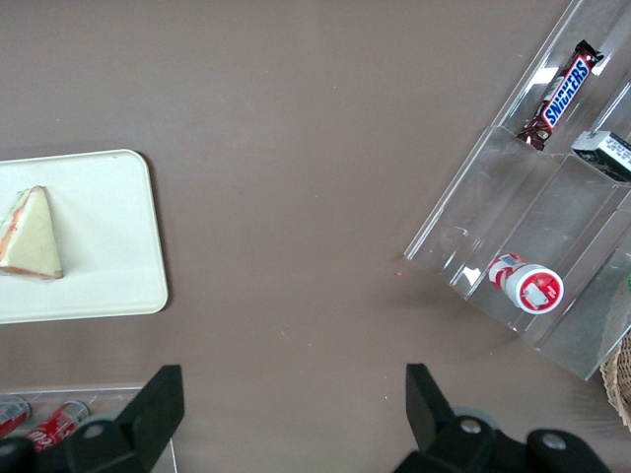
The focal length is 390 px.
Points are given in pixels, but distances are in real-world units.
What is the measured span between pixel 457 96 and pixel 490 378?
435mm

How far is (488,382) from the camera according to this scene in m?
0.621

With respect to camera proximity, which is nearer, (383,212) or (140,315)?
(383,212)

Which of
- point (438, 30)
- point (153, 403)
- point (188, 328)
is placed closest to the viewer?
point (153, 403)

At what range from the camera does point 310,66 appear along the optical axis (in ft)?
1.827

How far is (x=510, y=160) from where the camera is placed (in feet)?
1.822

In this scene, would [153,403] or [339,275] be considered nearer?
[153,403]

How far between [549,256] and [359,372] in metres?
0.339

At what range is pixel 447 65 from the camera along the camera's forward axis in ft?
1.791

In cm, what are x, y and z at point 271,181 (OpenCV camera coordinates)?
(-7.5, -7.8, 58.8)

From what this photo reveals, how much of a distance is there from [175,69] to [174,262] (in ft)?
0.950

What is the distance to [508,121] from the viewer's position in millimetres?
543

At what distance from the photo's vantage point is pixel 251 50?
1.834 feet

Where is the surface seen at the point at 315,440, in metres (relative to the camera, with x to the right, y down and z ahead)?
(-0.011, 0.347, 0.657)

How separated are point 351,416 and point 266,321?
211 millimetres

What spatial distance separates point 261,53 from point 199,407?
572 millimetres

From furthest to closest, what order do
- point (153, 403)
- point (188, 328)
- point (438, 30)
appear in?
1. point (188, 328)
2. point (438, 30)
3. point (153, 403)

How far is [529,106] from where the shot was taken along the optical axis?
1.755 feet

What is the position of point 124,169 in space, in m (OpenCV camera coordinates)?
(-0.298, -0.097, 0.596)

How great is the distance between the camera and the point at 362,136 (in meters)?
0.570

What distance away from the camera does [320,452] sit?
65.9 centimetres

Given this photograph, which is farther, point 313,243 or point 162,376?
point 313,243

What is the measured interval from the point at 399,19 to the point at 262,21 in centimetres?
19.0
